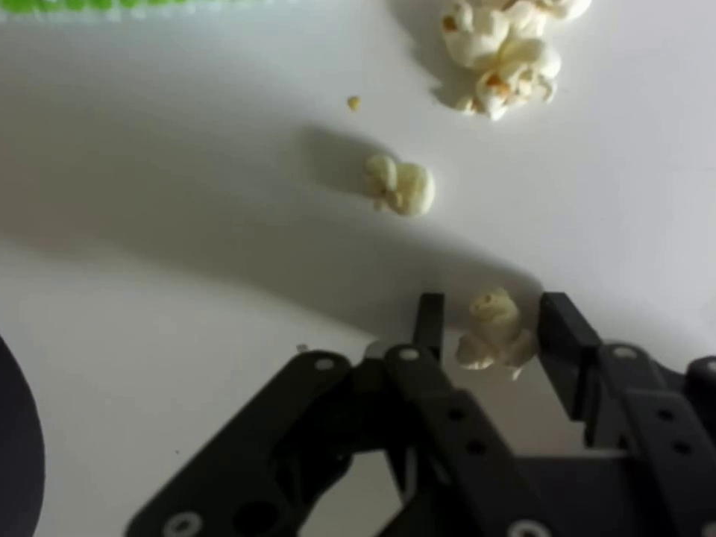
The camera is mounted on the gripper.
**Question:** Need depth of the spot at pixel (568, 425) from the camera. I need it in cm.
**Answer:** 17.5 cm, roughly.

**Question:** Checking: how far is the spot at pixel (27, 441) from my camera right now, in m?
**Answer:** The depth is 0.173 m.

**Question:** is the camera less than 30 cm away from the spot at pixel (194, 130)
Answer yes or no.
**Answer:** Yes.

